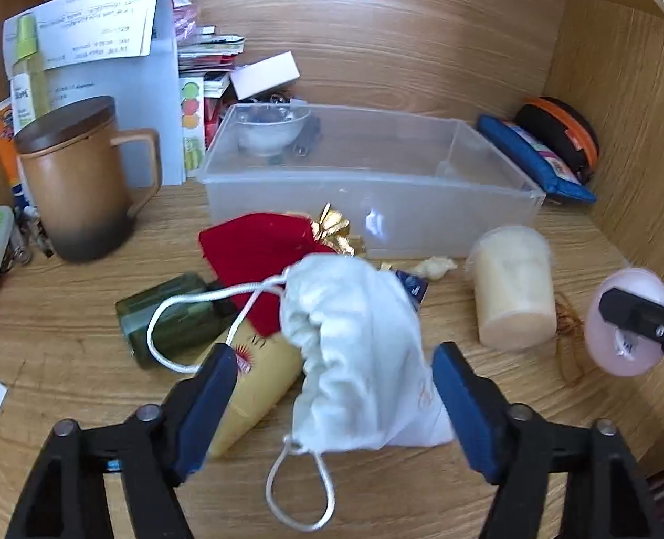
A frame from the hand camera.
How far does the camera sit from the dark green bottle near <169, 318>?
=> 0.149 metres.
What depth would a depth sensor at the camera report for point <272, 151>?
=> 0.330 metres.
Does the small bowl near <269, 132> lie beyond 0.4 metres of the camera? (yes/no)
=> No.
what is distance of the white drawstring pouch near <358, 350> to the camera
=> 0.109 metres.
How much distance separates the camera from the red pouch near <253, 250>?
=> 0.180 metres.
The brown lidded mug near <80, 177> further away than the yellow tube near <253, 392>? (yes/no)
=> Yes.
